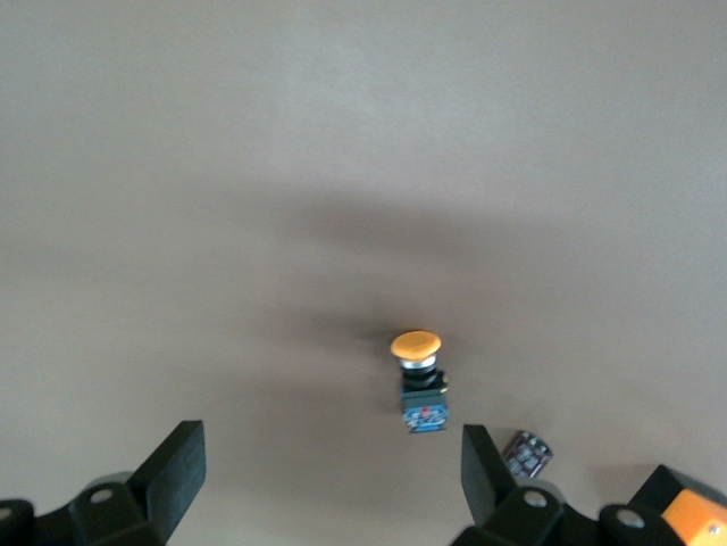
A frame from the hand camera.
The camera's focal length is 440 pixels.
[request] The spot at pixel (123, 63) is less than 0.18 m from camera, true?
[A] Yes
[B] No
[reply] B
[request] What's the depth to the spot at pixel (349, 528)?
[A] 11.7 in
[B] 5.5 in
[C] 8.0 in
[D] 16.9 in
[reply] D
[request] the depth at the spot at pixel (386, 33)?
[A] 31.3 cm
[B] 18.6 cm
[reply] A
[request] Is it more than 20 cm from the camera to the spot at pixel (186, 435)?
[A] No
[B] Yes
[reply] A
